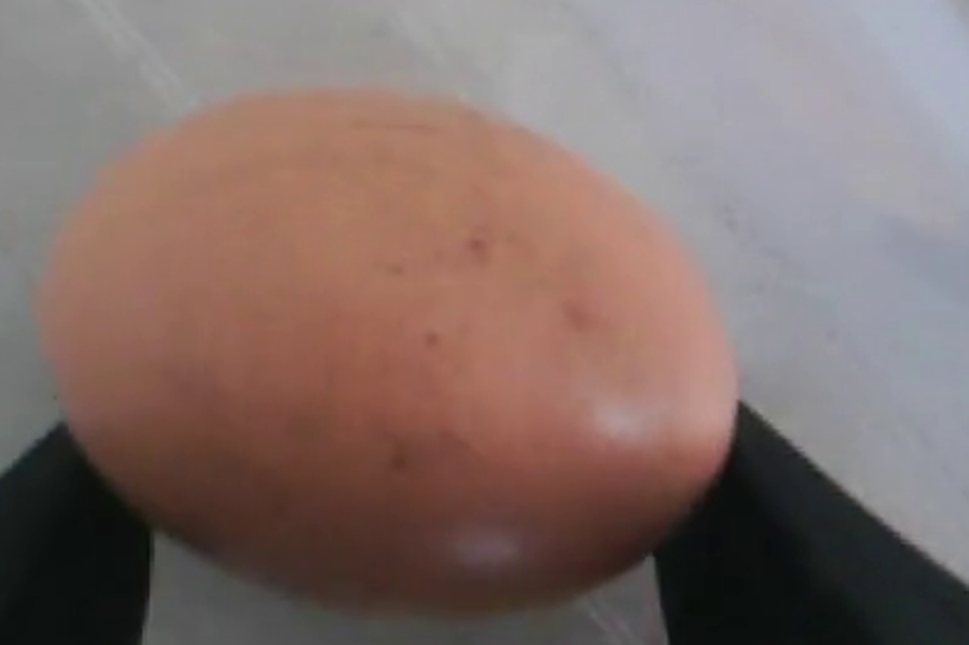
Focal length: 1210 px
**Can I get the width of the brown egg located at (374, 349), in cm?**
5.5

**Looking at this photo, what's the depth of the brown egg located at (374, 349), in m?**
0.084

